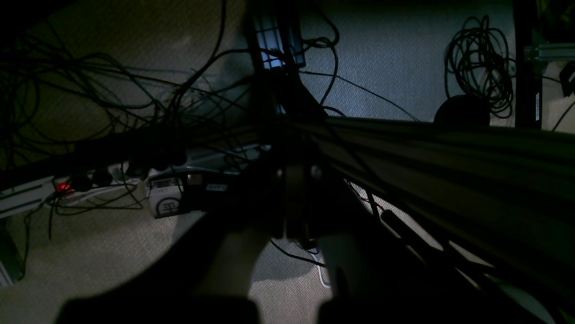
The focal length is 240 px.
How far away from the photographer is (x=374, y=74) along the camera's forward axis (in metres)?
0.689

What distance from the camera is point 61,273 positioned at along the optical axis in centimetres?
64.4

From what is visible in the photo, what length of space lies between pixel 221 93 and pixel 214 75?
0.043 metres

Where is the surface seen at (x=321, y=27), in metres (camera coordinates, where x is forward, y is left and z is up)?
(0.626, -0.075, 0.353)

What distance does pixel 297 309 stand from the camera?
871 mm

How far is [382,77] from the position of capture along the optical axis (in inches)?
27.46

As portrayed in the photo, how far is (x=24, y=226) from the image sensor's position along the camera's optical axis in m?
0.592

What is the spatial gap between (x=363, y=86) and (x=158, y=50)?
0.524m

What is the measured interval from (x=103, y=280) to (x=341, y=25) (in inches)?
37.46

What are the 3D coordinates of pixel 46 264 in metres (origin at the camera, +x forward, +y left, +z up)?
(0.629, 0.647, -0.264)

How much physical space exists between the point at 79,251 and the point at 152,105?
1.458 ft

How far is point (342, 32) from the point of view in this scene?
64.4cm

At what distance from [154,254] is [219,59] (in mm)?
562

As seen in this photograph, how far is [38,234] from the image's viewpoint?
23.93 inches

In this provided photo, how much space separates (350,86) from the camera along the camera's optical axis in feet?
2.235

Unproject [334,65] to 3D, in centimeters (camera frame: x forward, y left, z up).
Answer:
(65.9, -11.4, 26.8)

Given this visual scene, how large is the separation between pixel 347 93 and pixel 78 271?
88.3 centimetres

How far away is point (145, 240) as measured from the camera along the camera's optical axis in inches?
26.56
